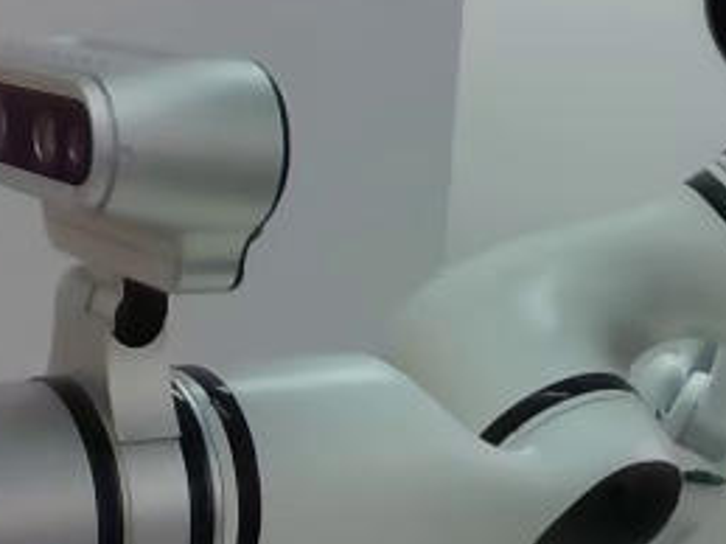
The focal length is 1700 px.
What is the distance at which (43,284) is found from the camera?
0.81m

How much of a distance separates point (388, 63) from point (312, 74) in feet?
0.12

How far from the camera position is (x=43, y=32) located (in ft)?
2.65

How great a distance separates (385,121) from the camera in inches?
31.50

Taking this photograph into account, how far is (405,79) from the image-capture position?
799 mm

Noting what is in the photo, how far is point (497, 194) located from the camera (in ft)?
8.38

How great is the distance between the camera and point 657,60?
8.287ft

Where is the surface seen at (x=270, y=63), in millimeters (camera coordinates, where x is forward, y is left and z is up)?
(804, 43, 97)

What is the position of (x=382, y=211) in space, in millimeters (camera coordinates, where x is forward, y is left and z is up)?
(801, -9, 28)

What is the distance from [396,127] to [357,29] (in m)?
0.05

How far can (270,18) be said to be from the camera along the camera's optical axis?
2.631 ft

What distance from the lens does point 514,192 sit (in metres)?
2.55

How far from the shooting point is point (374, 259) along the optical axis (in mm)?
801

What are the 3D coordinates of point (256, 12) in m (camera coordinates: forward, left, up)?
(0.802, 0.049, 0.119)
